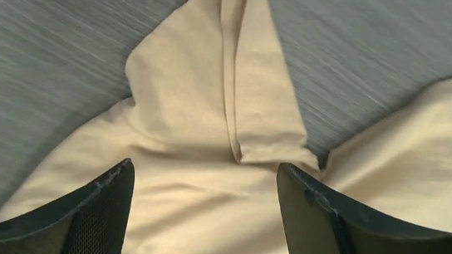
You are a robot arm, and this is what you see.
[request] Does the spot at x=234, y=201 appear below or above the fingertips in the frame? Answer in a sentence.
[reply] The spot at x=234, y=201 appears below the fingertips in the frame.
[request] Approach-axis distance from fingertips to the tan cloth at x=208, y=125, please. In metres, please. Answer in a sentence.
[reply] The remaining forward travel before the fingers are even with the tan cloth at x=208, y=125 is 0.10 m.
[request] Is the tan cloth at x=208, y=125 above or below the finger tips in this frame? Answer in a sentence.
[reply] In the frame, the tan cloth at x=208, y=125 is above the finger tips.
